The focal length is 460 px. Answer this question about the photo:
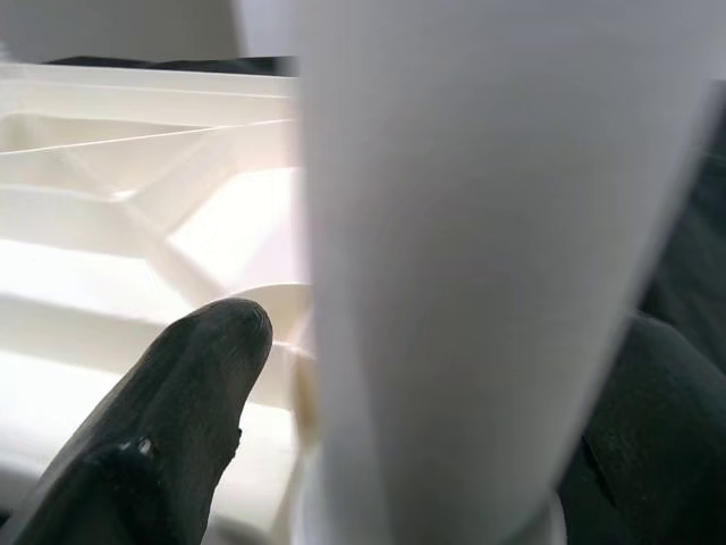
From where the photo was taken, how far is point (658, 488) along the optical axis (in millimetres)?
64

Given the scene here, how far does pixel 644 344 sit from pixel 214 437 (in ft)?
0.223

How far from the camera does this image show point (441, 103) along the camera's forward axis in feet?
0.212

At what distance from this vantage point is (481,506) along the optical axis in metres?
0.066

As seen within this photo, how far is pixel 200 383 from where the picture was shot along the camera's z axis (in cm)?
7.1

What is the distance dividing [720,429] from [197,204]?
242 mm

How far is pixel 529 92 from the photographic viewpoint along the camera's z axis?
2.50 inches

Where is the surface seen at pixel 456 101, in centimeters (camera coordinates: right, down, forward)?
(1.3, -2.3, 6.4)

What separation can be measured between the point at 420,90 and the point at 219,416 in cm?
6.0

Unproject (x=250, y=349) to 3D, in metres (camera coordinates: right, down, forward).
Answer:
(-0.021, 0.015, 0.084)

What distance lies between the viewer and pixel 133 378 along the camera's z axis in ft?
0.206

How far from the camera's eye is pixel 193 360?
7.2 cm

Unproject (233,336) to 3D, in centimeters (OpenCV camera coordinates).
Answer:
(-2.4, 1.3, 8.3)

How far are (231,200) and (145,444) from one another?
0.700ft

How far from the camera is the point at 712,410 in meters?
0.063

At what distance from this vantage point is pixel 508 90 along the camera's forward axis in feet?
0.208
